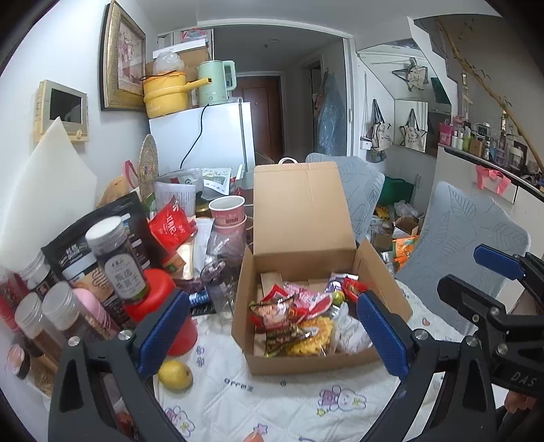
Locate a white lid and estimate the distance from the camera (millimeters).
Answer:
[105,231], 193 millimeters

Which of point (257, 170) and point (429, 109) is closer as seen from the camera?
point (257, 170)

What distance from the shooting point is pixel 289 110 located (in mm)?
3178

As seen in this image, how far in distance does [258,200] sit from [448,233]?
640 millimetres

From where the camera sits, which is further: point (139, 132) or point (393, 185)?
point (393, 185)

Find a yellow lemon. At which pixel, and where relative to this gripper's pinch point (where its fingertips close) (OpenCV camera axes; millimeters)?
[175,374], offset (-150, 191, 114)

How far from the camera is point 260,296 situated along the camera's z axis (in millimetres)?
439

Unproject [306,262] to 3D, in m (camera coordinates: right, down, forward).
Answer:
(0.080, 0.072, 0.454)

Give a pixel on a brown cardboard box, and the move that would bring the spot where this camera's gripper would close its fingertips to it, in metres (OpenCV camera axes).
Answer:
(306, 252), offset (0.076, 0.013, 0.311)

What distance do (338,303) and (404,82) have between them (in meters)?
2.548

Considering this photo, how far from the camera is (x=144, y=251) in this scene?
350mm

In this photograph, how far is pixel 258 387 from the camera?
26.5 centimetres

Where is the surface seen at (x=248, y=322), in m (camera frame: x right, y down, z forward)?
(-0.036, 0.151, 0.317)

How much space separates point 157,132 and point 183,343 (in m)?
0.918

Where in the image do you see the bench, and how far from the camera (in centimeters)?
[272, 401], 24.2 centimeters

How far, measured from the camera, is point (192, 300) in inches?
16.31

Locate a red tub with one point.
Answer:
[158, 289]

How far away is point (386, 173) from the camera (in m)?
2.019

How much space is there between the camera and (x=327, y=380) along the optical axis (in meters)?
0.266

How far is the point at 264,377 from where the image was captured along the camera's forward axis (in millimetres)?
279

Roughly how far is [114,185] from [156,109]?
2.218 feet

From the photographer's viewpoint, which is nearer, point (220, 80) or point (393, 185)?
point (220, 80)
